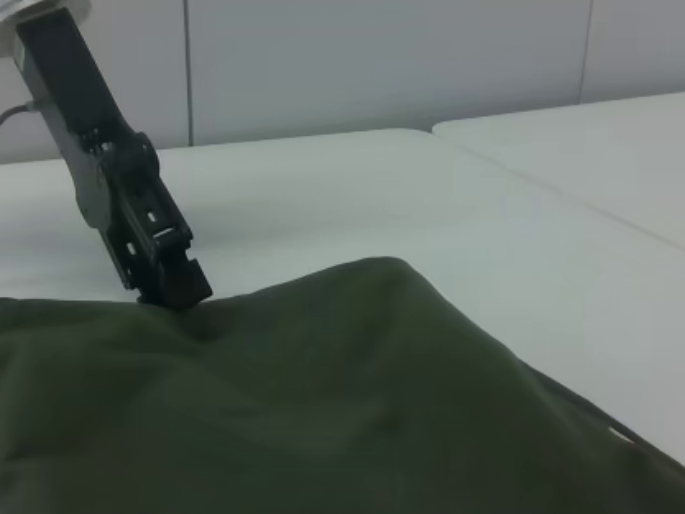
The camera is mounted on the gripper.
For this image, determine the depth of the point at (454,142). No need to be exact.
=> 86 cm
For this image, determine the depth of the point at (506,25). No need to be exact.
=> 93 cm
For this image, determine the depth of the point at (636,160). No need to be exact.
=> 81 cm
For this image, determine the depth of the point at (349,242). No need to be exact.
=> 63 cm
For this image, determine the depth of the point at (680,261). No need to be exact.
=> 60 cm
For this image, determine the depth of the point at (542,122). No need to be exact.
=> 92 cm
